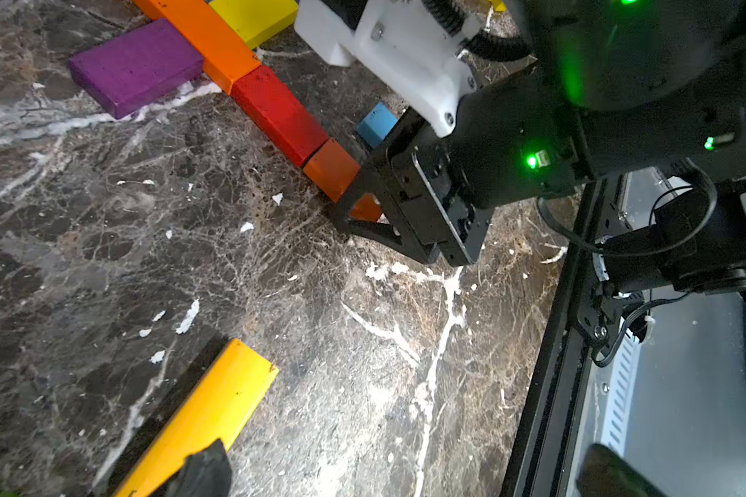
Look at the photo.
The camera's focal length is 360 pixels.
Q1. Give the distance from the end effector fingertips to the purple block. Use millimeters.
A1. About 228mm from the purple block.

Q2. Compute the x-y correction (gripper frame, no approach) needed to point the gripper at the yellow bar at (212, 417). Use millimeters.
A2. Move 89mm to the left and 55mm down.

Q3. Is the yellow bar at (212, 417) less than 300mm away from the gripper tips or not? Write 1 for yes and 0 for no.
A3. 1

